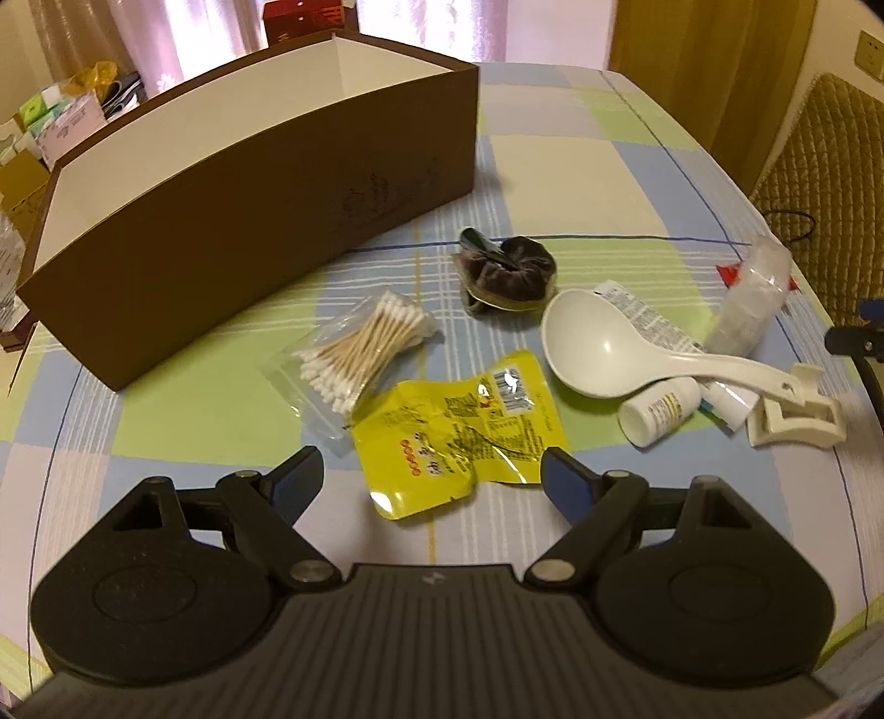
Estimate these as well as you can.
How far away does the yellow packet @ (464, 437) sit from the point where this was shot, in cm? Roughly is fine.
20
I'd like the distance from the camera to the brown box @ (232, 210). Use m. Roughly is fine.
0.21
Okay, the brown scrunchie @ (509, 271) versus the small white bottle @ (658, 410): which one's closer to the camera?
small white bottle
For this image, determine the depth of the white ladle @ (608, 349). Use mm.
225
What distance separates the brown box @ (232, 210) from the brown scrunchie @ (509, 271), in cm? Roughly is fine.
17
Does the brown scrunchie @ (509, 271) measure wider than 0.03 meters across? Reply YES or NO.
YES
